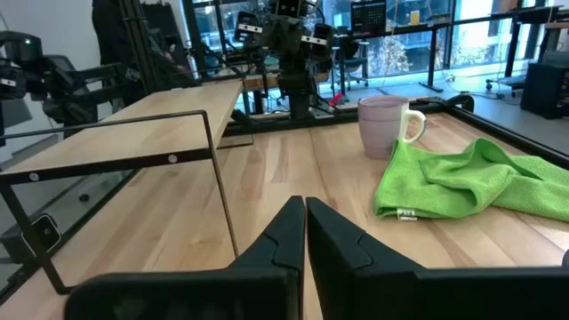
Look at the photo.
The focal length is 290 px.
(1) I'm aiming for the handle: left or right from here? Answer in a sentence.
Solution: Relative to my fingers, the handle is on my right.
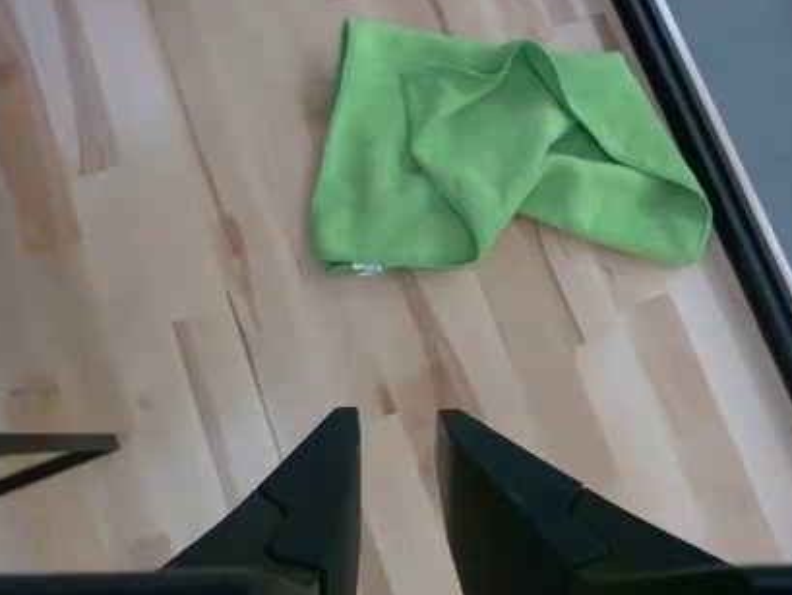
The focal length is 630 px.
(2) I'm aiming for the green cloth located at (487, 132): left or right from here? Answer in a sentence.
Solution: Relative to my fingers, the green cloth is on my right.
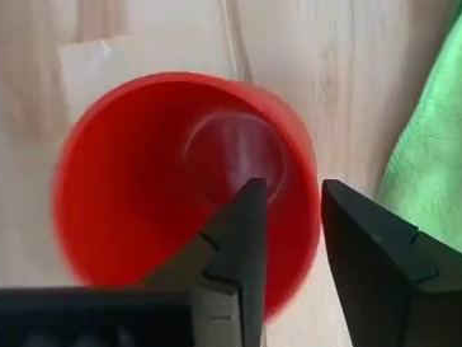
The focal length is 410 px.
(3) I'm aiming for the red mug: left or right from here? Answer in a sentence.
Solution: Relative to my fingers, the red mug is on my left.
